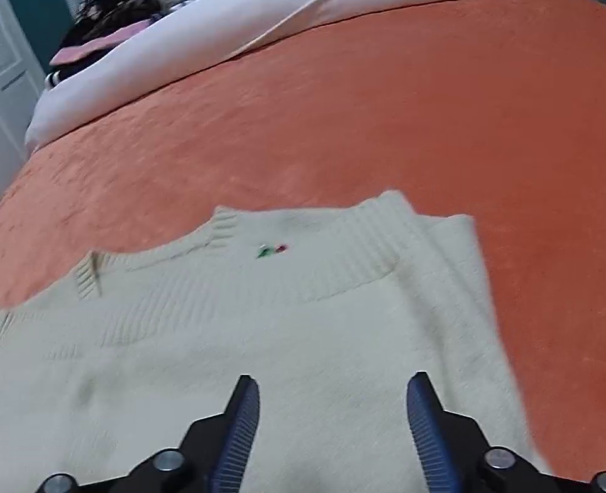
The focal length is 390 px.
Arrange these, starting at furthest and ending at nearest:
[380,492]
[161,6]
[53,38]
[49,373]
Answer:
[53,38] → [161,6] → [49,373] → [380,492]

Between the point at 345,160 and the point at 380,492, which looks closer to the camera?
the point at 380,492

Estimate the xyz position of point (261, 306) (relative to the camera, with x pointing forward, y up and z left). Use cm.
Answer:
(22.1, -3.4, 2.4)

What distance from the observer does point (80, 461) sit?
173 mm

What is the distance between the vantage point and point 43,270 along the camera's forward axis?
0.37 meters

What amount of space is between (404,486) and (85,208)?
1.545 ft

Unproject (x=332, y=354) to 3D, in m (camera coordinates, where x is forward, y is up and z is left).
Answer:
(0.185, -0.053, -0.014)

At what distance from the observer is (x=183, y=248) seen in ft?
0.93

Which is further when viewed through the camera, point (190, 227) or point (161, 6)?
point (161, 6)

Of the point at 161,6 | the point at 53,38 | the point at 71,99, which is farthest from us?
the point at 53,38

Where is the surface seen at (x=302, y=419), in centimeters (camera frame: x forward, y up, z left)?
(16.5, -7.9, 0.1)

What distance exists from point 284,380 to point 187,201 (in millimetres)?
234

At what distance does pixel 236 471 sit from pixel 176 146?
460 millimetres

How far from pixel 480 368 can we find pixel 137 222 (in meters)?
0.34

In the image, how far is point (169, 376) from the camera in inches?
7.99

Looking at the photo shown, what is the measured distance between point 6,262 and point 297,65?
0.53 meters

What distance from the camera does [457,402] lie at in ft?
0.48

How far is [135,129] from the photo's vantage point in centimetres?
60.1

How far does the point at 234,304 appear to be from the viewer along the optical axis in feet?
0.75

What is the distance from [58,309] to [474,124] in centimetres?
40.8

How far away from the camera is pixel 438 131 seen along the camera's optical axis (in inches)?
12.90

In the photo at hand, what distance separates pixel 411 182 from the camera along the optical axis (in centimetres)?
28.3

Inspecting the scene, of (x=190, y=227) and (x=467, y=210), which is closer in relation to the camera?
(x=467, y=210)
